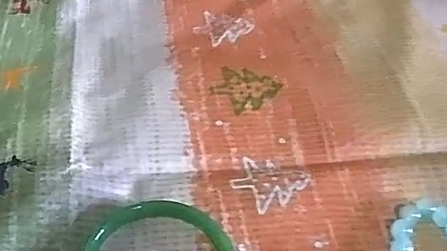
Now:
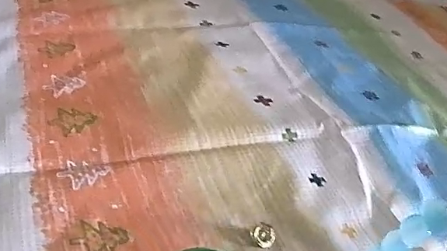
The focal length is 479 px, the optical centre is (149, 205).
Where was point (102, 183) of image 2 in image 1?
[299, 204]
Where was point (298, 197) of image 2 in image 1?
out of view
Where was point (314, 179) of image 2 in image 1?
out of view
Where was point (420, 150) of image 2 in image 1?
out of view
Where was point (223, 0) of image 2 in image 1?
out of view
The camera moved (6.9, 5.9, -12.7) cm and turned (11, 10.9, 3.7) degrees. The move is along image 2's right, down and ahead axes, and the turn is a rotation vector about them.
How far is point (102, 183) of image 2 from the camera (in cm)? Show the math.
Match in image 1: (299, 204)
Lens distortion: too large to triangulate
Depth by eye ≈ 37.1 cm
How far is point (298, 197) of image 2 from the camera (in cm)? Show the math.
Match in image 1: out of view, so can't triangulate
Depth by eye ≈ 37.7 cm
